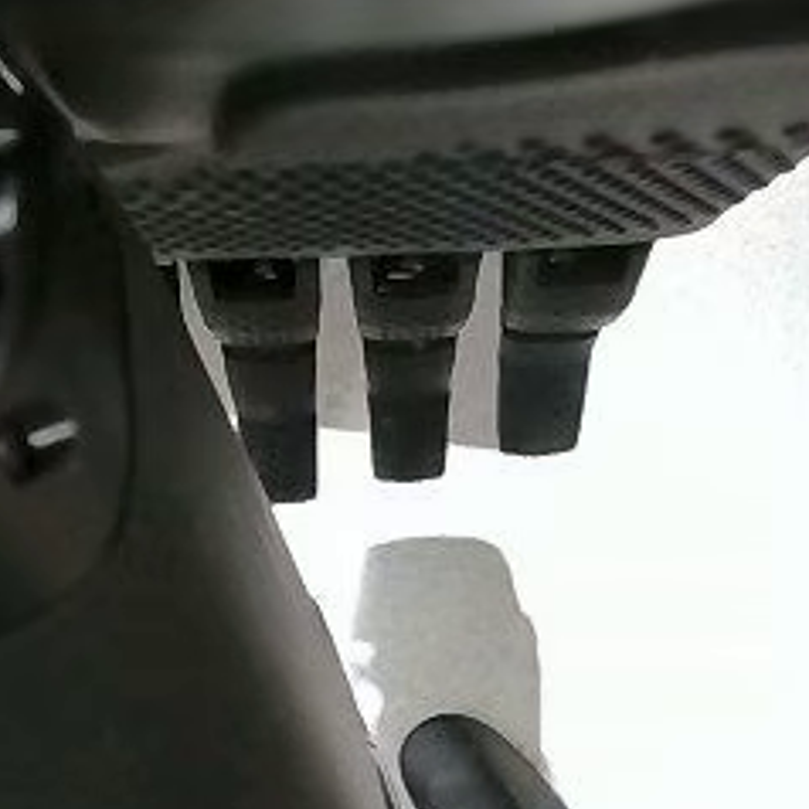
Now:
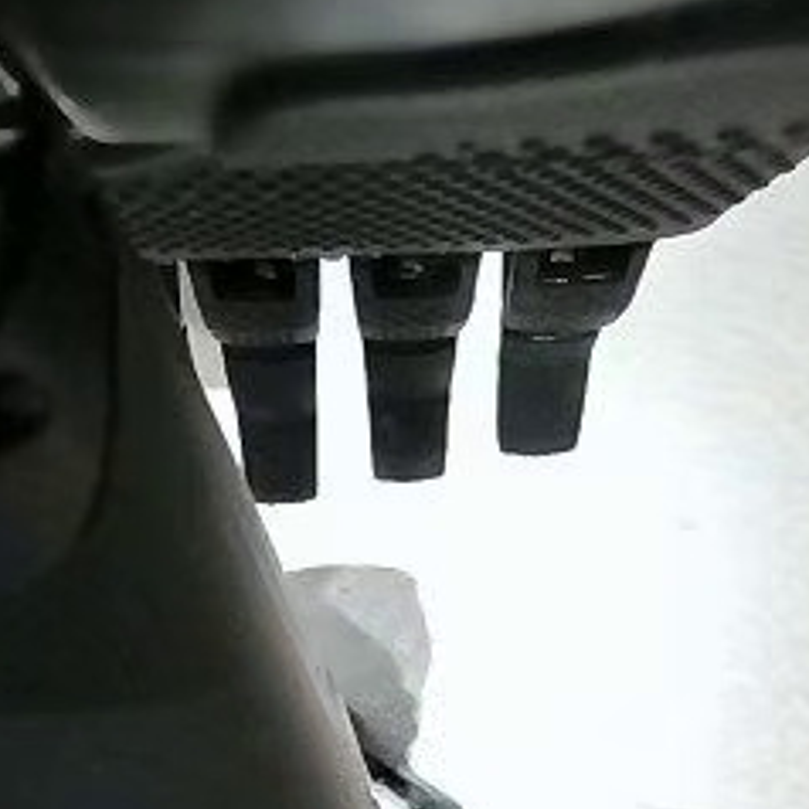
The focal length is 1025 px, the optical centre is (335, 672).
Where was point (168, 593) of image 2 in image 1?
on the gripper
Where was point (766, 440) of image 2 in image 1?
out of view
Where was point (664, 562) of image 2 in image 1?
out of view
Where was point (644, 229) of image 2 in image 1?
on the gripper
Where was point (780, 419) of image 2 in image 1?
out of view
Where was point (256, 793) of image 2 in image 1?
on the gripper
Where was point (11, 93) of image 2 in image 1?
on the gripper
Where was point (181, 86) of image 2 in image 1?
on the gripper
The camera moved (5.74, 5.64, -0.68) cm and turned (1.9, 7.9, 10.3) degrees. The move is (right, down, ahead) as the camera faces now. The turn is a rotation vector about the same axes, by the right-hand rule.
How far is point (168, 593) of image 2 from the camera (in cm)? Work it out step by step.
Match in image 1: it moves with the camera, so can't triangulate
Depth by eye ≈ 5.6 cm
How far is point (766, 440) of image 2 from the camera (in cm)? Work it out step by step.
Match in image 1: out of view, so can't triangulate
Depth by eye ≈ 63.4 cm
